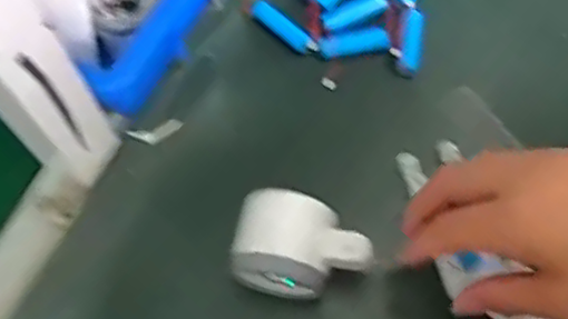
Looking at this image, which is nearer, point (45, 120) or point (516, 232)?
point (516, 232)

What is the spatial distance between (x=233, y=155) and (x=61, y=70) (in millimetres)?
159

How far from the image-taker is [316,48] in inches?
21.33

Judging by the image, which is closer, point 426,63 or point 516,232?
point 516,232

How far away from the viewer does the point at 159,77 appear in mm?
520

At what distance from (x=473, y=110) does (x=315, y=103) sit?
11.5cm

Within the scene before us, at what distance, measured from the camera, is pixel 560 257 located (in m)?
0.328

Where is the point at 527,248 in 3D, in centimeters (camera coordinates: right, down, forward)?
(11.1, 4.1, 33.3)

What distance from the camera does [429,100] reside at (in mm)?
533

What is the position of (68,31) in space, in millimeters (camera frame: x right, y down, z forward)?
(-149, -89, 498)

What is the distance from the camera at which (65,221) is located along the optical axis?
50.0 centimetres

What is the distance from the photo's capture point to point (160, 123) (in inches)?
20.57

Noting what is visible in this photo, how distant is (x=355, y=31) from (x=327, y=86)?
0.152ft

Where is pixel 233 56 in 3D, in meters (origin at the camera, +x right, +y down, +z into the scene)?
(-0.038, -0.078, 0.542)

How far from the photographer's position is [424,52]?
531mm

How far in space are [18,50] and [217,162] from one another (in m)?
0.193

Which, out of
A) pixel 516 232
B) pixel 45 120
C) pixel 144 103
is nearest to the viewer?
pixel 516 232

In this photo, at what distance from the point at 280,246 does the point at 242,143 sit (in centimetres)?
11.5

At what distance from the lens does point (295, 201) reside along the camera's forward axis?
443mm

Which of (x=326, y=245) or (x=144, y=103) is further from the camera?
(x=144, y=103)

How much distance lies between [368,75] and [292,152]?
8.1cm

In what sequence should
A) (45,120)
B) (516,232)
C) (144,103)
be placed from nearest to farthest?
1. (516,232)
2. (45,120)
3. (144,103)

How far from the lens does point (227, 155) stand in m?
0.529
